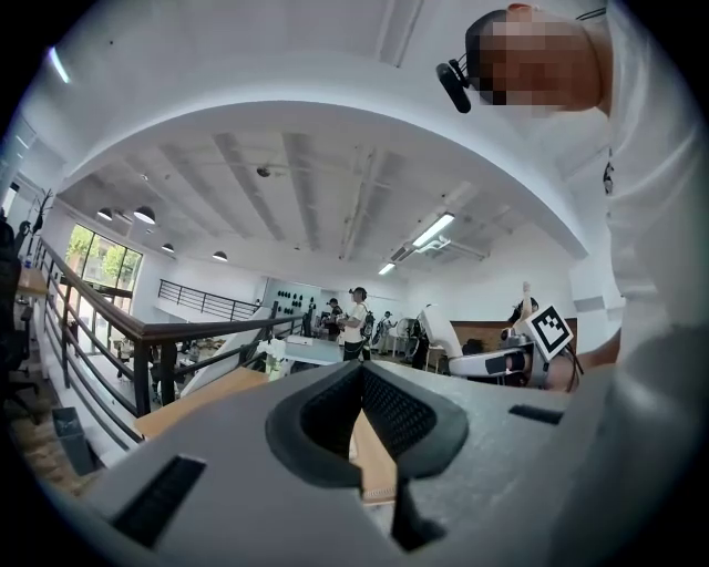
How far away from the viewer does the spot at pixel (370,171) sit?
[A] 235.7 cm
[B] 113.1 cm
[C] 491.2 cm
A
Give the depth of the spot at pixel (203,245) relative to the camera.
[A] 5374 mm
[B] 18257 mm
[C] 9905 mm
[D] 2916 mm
A
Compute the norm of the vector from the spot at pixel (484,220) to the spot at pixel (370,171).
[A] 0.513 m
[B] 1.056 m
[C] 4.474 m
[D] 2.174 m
D
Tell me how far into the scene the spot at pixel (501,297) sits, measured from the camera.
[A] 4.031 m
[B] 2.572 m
B
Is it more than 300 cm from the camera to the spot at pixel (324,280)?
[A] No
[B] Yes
B
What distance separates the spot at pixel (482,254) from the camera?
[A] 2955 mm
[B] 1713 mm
A
